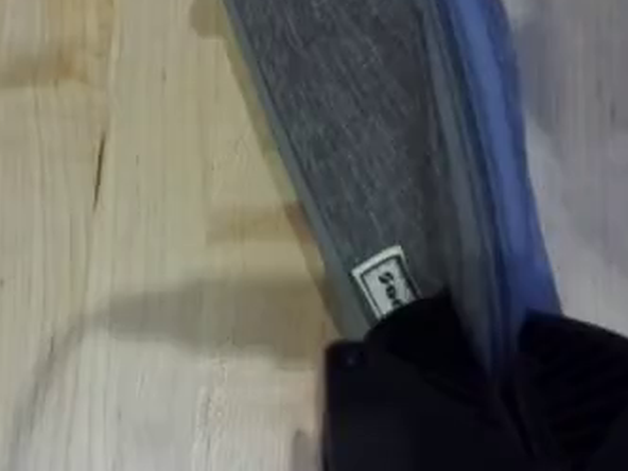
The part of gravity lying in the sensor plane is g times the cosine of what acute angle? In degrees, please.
78 deg

